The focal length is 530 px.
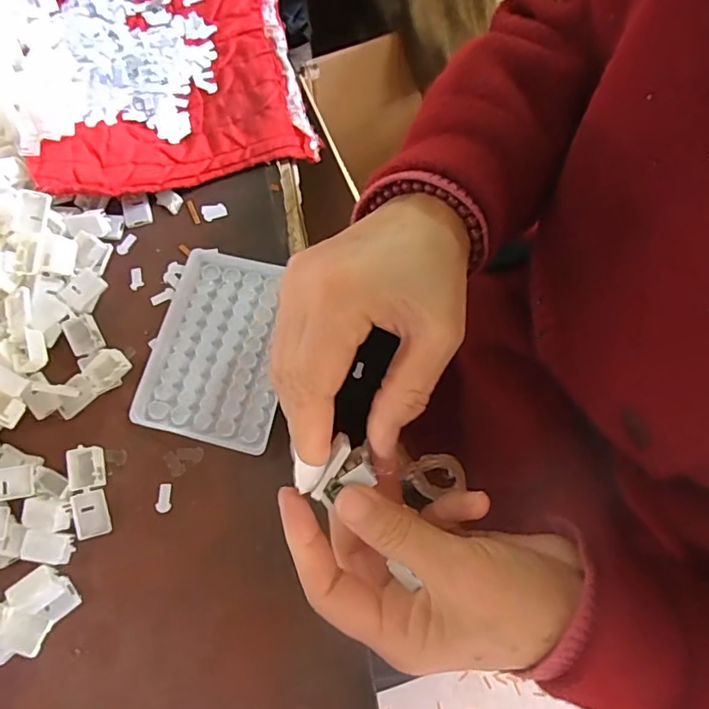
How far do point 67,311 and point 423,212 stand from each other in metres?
0.259

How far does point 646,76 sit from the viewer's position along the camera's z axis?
8.22 inches

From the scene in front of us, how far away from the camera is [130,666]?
0.307m

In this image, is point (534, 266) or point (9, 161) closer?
point (534, 266)

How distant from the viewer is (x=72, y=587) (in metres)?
0.318

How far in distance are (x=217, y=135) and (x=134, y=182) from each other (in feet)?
0.249

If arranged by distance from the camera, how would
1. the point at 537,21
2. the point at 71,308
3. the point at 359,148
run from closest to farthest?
the point at 537,21 < the point at 71,308 < the point at 359,148

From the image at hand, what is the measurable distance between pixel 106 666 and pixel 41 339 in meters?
0.202

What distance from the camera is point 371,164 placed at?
89.1cm

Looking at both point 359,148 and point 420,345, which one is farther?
point 359,148

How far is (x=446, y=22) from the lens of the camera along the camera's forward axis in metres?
0.723

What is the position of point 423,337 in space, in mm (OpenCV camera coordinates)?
(28, -7, 212)

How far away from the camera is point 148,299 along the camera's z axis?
1.244ft

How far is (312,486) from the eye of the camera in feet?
0.733

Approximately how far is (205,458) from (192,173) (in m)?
0.216

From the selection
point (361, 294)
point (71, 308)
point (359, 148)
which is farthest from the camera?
point (359, 148)

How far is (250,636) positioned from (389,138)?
2.562 ft

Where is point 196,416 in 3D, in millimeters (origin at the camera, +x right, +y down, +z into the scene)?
(-104, 41, 347)

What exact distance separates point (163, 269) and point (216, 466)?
151mm

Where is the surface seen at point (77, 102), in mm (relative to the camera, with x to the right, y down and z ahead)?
(-223, -203, 424)

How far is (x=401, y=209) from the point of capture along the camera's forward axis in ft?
0.766

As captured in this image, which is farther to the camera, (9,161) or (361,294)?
(9,161)

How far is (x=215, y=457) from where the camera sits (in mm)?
339
